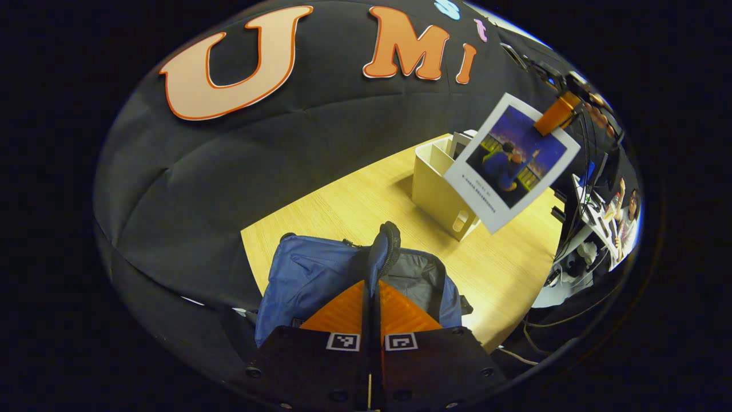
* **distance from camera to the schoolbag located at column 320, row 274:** 0.350 m
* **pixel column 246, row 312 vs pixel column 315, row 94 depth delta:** 0.147 m
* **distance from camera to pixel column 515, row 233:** 0.485 m
